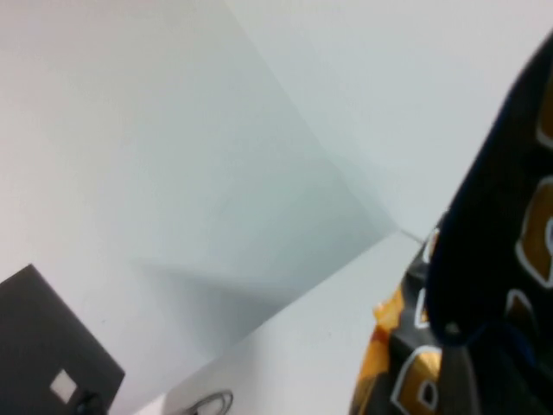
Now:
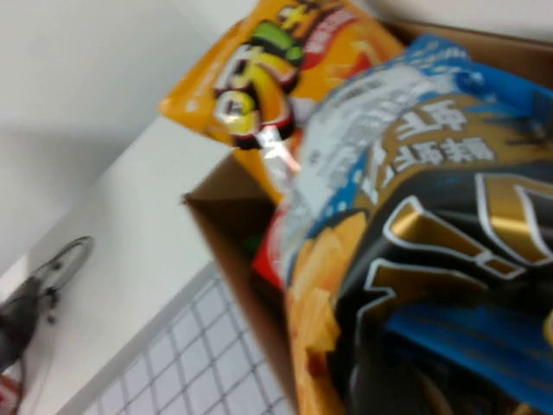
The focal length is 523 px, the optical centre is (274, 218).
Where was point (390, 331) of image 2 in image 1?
on the gripper
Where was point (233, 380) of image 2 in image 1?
out of view
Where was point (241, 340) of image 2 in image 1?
out of view
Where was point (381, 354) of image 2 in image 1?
on the gripper
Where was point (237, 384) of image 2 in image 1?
out of view
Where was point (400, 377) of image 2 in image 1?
on the gripper
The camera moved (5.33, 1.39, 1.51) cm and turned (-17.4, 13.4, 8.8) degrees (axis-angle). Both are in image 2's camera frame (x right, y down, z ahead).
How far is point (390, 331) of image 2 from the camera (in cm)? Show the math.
In image 1: it moves with the camera, so can't triangulate
Estimated depth ~ 9.9 cm
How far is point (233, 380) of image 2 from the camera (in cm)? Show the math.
In image 1: out of view, so can't triangulate
Estimated depth ~ 49.3 cm
